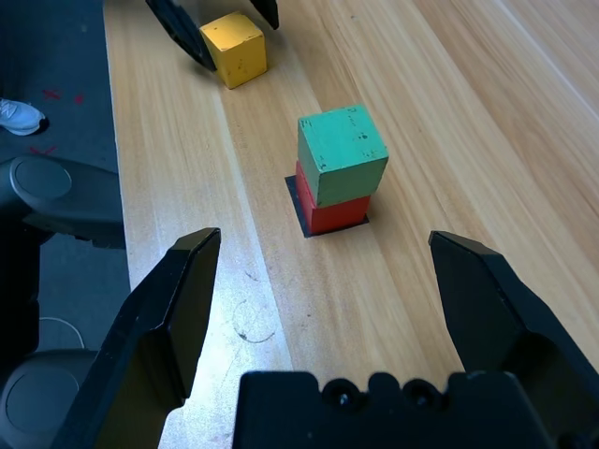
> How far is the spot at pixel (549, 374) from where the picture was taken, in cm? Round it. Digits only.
8
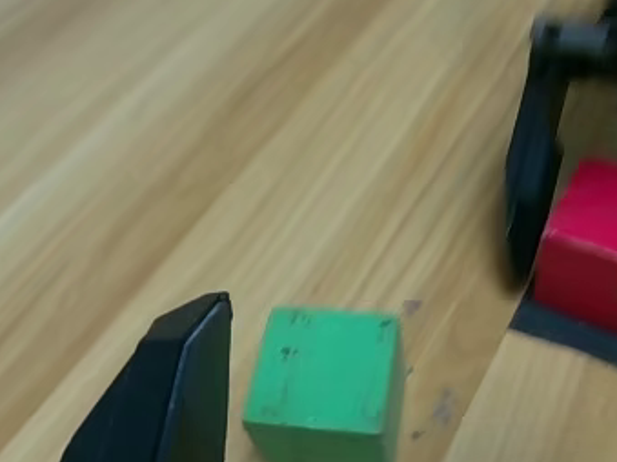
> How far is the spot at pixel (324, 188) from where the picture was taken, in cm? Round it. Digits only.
31
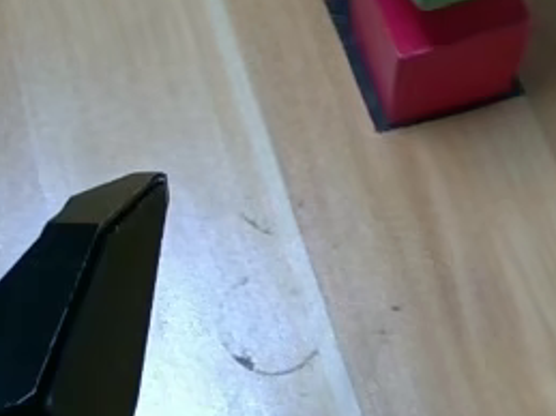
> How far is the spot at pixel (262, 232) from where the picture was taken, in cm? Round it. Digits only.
25
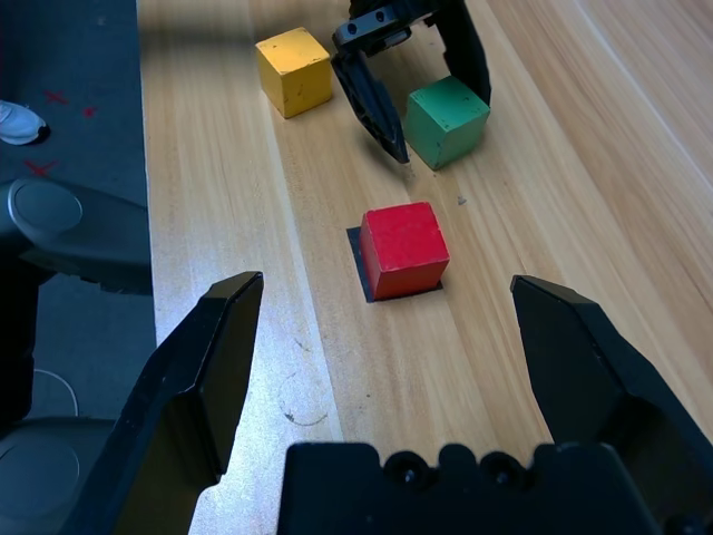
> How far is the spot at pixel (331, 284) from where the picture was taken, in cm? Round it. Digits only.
27
